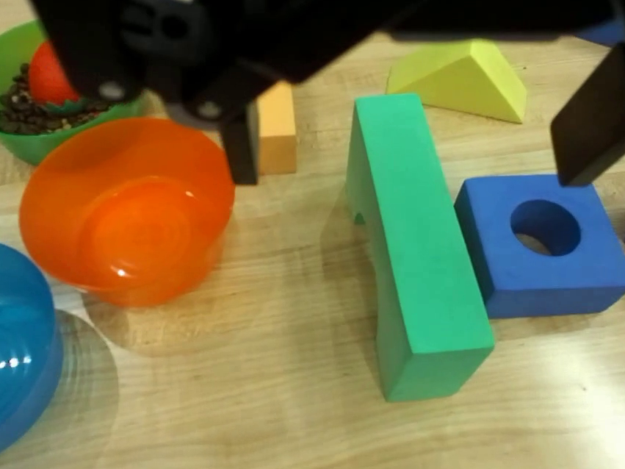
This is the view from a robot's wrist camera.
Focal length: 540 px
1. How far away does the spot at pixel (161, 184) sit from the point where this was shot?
About 39.5 centimetres.
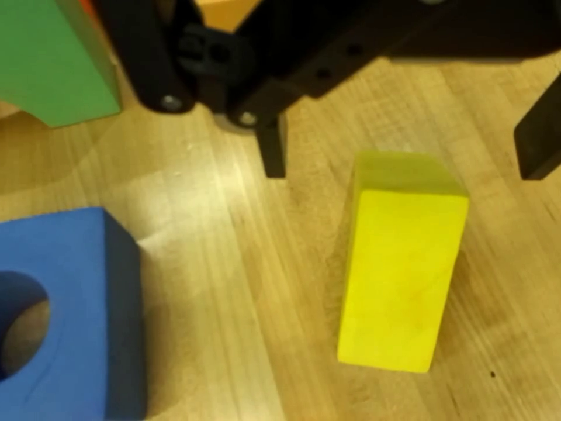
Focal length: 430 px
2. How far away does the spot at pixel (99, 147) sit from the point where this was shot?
About 22.7 centimetres.
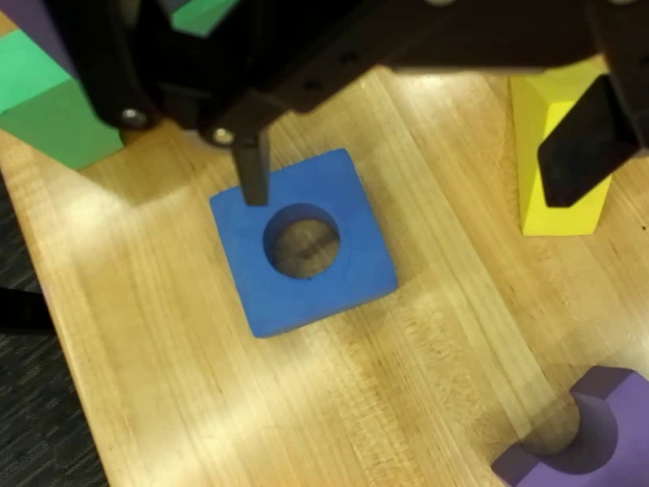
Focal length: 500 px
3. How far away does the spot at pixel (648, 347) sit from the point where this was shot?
About 26.6 centimetres.
